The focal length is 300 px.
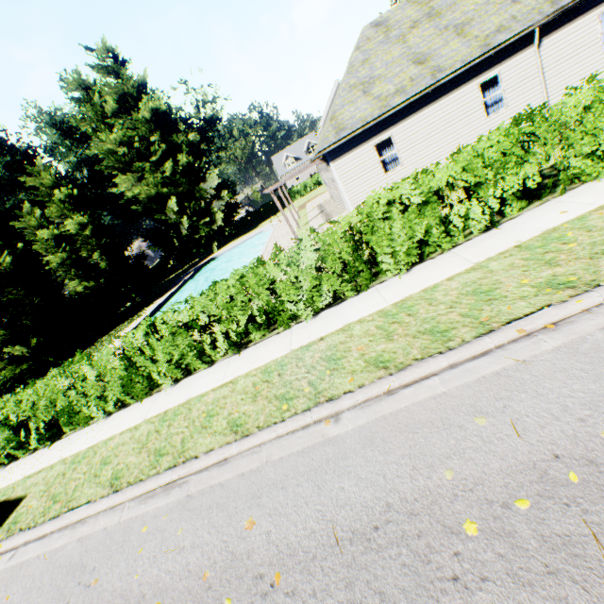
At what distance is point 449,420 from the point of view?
135 inches

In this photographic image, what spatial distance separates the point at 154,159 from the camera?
34.9 meters

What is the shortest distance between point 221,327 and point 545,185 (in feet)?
27.2

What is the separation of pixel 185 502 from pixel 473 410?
4.13 m

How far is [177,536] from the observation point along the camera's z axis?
13.0ft

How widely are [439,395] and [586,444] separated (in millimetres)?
1386

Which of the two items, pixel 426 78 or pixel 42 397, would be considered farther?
pixel 426 78

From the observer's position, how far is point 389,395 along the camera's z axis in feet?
13.7

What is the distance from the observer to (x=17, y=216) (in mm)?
33375

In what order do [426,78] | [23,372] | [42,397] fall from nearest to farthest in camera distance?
[42,397], [426,78], [23,372]

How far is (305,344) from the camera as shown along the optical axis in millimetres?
6340

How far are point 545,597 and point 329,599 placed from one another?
160 centimetres

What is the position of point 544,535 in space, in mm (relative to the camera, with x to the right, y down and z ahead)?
(1814, 1751, 2264)

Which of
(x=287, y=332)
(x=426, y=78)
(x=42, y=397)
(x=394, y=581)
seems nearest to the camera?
(x=394, y=581)

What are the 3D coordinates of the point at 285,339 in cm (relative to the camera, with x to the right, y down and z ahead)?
(-39, 87, 706)

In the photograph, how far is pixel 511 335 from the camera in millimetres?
3914

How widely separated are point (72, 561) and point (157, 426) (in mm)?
2378

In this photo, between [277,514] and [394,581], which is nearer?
[394,581]

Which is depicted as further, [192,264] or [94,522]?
[192,264]

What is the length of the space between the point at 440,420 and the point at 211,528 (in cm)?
312

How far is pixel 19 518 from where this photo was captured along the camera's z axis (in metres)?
6.16

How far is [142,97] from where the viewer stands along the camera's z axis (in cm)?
3416

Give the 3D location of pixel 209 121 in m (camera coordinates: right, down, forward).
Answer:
(-11.85, -23.04, 38.50)
